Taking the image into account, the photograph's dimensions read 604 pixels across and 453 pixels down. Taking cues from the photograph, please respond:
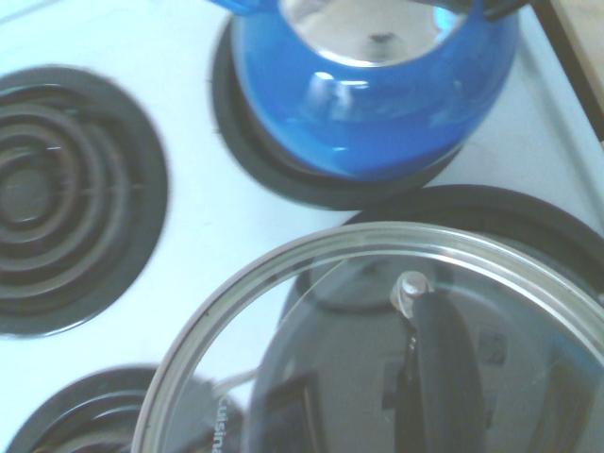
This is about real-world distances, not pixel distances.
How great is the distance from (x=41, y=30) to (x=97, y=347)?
0.804ft

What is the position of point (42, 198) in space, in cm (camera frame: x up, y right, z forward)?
(1.6, -18.8, 41.8)

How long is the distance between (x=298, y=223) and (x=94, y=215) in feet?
0.480

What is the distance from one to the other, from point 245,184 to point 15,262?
0.566 feet

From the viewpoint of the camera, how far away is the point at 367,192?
1.344 ft

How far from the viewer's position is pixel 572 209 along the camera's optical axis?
406 millimetres

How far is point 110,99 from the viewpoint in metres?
0.430

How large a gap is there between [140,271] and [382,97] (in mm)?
216

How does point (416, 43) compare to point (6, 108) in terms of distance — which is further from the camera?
point (6, 108)

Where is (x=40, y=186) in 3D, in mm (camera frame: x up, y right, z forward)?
(25, -191, 420)

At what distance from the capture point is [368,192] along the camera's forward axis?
1.344ft

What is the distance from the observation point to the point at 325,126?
32.4 cm

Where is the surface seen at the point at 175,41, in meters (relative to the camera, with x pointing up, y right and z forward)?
(0.136, -0.097, 0.436)

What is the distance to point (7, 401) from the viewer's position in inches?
15.98

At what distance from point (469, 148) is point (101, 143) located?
26.8 cm

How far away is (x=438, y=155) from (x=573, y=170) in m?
0.125

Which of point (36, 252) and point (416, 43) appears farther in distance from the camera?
point (36, 252)

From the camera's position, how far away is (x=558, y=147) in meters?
0.411

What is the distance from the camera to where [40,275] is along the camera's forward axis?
16.25 inches

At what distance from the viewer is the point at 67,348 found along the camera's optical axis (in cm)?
40.7

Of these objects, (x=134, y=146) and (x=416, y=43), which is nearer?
(x=416, y=43)
